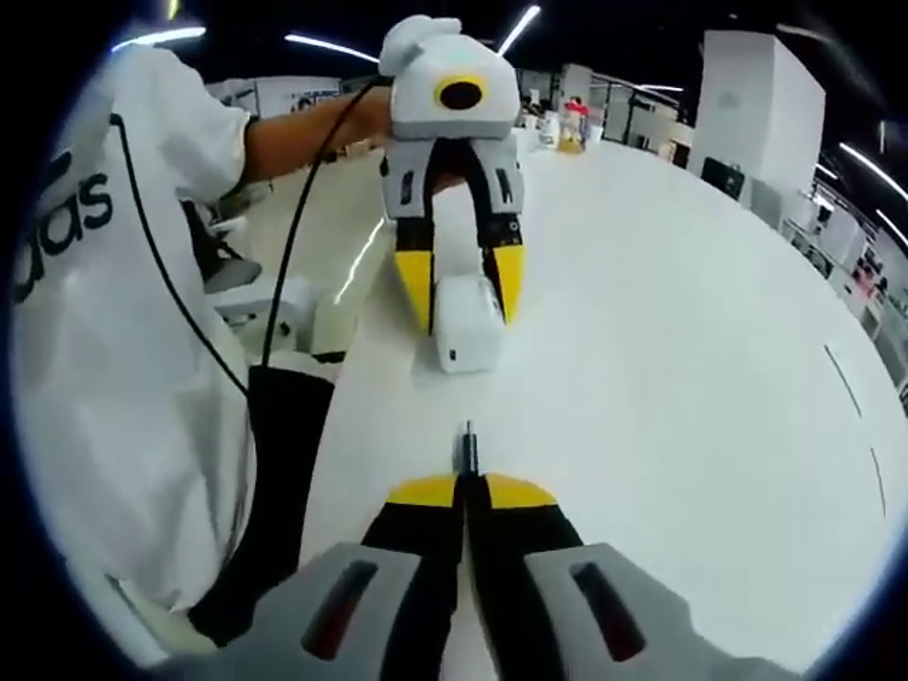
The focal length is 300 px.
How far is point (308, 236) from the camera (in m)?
2.038
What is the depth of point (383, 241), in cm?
189.1
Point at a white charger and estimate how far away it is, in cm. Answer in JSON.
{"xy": [468, 325], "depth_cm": 14.7}
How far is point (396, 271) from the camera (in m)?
0.242
